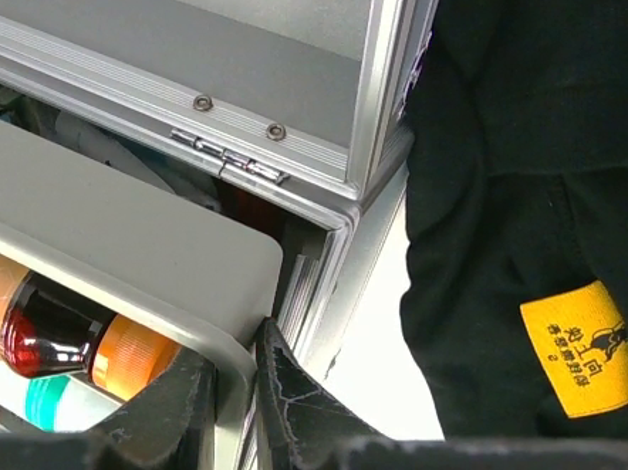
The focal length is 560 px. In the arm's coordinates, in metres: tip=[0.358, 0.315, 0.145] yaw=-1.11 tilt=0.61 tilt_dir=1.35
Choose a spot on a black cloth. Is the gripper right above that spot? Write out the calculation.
Black cloth: pixel (554, 97)
Where the gripper would land: (271, 296)
Gap right in the picture ≈ 0.061 m
Gap up in the picture ≈ 0.050 m
Picture right, in the arm's axes = (cos(yaw), sin(yaw)) = (cos(-1.11), sin(-1.11)) = (0.445, -0.896)
Picture up, in the arm's axes = (-sin(yaw), cos(yaw)) = (0.896, 0.445)
Move = gap right · picture right + gap up · picture up = 0.061 · (0.445, -0.896) + 0.050 · (0.896, 0.445) = (0.072, -0.032) m
Goal = tip + move = (0.358, 0.315) + (0.072, -0.032) = (0.430, 0.283) m
Distance to move = √(0.072² + (-0.032)²) = 0.079 m
Lined up (within 0.02 m)? 0.079 ≥ 0.02, so no
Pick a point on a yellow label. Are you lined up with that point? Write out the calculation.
Yellow label: pixel (577, 328)
Where the gripper would land: (271, 296)
Gap right in the picture ≈ 0.088 m
Gap up in the picture ≈ -0.026 m
Picture right, in the arm's axes = (cos(yaw), sin(yaw)) = (cos(-1.11), sin(-1.11)) = (0.445, -0.896)
Picture up, in the arm's axes = (-sin(yaw), cos(yaw)) = (0.896, 0.445)
Move = gap right · picture right + gap up · picture up = 0.088 · (0.445, -0.896) + (-0.026) · (0.896, 0.445) = (0.016, -0.090) m
Goal = tip + move = (0.358, 0.315) + (0.016, -0.090) = (0.374, 0.225) m
Distance to move = √(0.016² + (-0.090)²) = 0.091 m
Lined up (within 0.02 m)? 0.091 ≥ 0.02, so no
